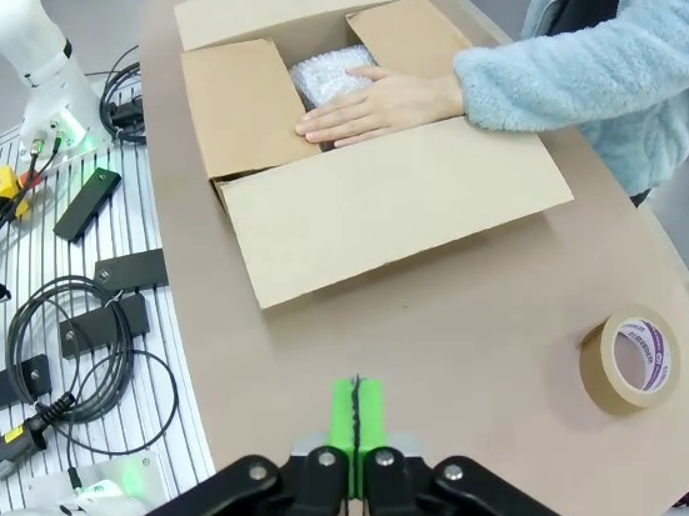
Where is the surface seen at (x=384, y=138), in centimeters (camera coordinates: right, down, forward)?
(4.1, -12.1, 43.9)

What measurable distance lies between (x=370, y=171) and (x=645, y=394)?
1.167 feet

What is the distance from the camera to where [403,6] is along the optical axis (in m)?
0.561

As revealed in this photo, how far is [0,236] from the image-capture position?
2.252ft

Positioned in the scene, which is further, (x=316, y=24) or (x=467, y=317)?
(x=316, y=24)

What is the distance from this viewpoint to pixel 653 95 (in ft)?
1.243

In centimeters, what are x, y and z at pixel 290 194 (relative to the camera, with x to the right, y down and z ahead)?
(-5.0, -6.0, 41.0)

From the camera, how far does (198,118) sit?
1.486 feet

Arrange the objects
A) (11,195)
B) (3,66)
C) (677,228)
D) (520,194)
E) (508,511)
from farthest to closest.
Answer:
(3,66)
(677,228)
(11,195)
(520,194)
(508,511)

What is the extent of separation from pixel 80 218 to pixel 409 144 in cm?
57.7

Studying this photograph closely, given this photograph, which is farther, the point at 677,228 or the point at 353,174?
the point at 677,228

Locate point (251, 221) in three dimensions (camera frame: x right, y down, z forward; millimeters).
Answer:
(-84, -33, 399)

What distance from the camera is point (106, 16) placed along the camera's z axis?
236.0 centimetres

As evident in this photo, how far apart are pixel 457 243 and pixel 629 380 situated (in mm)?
257

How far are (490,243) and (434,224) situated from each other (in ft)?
0.423

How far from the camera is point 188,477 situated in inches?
19.83

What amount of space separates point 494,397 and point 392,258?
0.178 meters

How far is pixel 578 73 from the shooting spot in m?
0.389

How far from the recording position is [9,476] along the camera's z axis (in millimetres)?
481

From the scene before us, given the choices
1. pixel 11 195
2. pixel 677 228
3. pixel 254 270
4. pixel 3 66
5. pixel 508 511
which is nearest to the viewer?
pixel 508 511

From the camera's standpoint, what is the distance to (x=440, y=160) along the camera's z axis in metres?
0.429

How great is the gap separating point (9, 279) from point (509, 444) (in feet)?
2.693

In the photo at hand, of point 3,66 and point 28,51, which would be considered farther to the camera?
point 3,66
